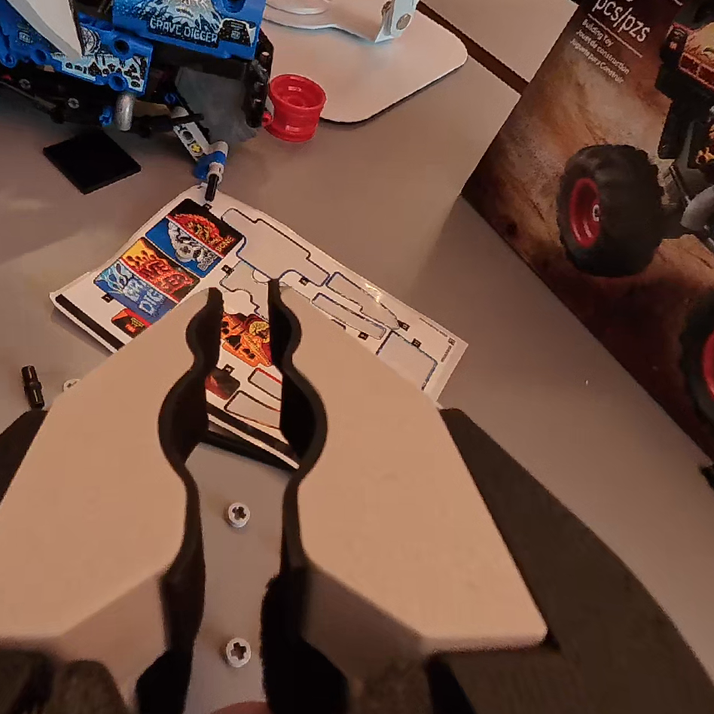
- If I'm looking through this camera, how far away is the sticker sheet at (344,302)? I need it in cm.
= 27.3
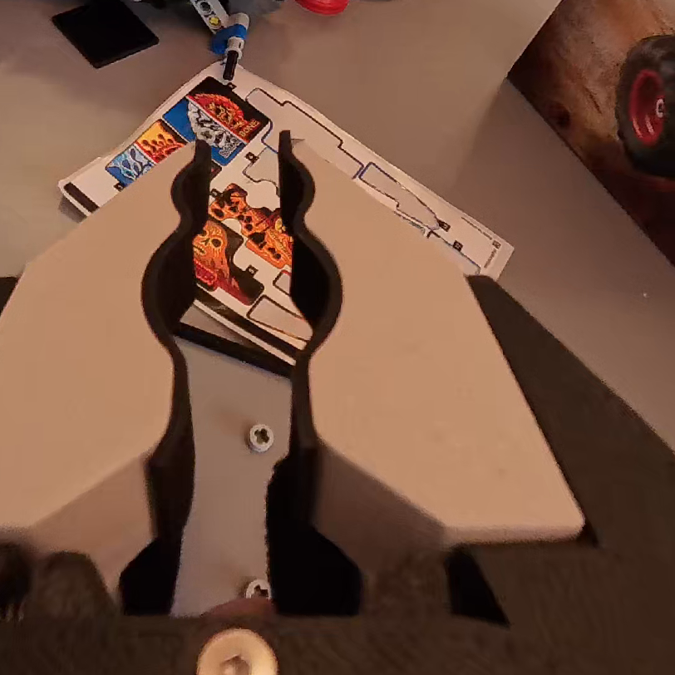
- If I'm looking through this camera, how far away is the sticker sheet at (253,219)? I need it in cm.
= 24.2
